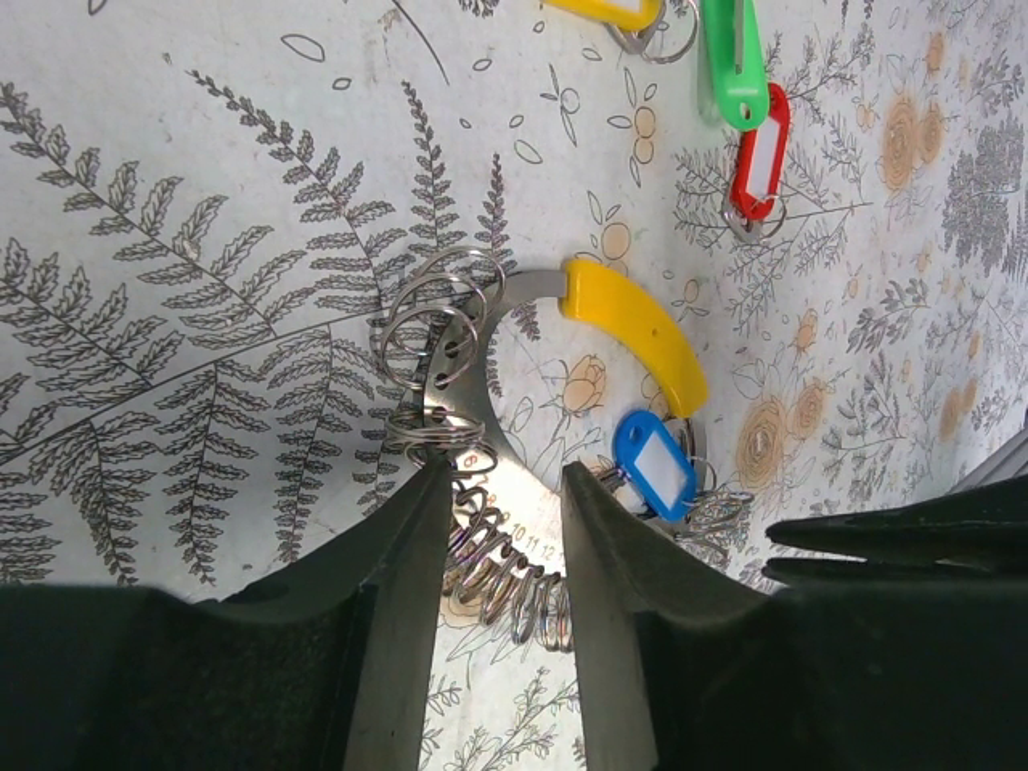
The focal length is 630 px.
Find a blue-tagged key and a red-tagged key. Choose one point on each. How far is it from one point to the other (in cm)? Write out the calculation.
Blue-tagged key: pixel (659, 469), depth ≈ 21.3 cm
Red-tagged key: pixel (762, 148), depth ≈ 22.2 cm
Offset in the image plane ≈ 12.0 cm
Depth offset = 22.2 − 21.3 = 0.9 cm
Total distance = √(offset in the image plane² + depth offset²) = √(12.0² + 0.9²) = 12.0 cm
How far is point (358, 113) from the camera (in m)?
0.129
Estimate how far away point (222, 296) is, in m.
0.118
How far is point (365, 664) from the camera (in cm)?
6.5
